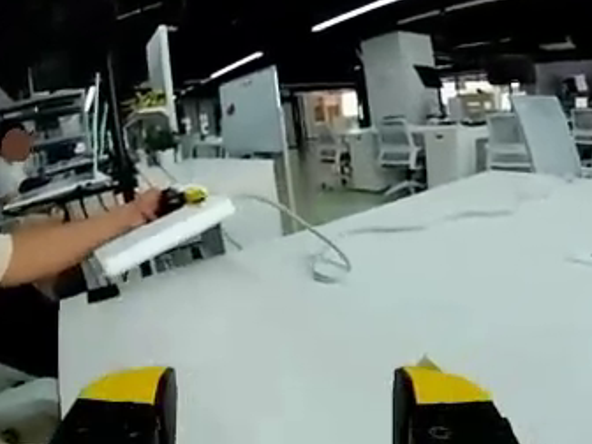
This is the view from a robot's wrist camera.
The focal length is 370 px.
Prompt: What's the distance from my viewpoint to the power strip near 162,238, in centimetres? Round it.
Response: about 49 centimetres

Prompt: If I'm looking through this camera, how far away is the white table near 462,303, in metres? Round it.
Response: about 0.37 metres

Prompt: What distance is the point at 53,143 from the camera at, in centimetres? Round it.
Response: about 421 centimetres

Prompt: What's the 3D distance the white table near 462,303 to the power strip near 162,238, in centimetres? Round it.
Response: about 39 centimetres

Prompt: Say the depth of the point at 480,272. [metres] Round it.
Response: about 0.43 metres

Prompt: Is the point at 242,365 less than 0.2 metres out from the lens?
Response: no

